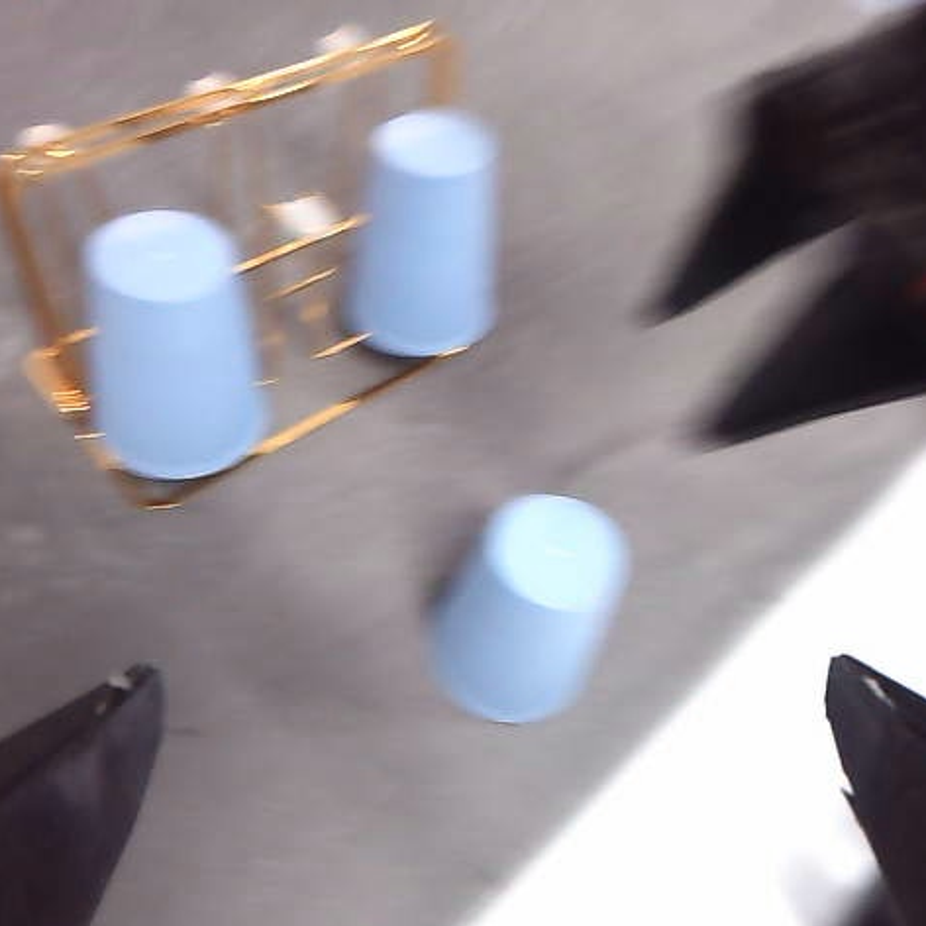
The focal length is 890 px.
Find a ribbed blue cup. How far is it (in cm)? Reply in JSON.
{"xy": [175, 361], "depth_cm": 38.7}
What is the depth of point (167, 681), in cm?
43.2
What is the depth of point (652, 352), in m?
0.609
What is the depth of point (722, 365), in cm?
61.3
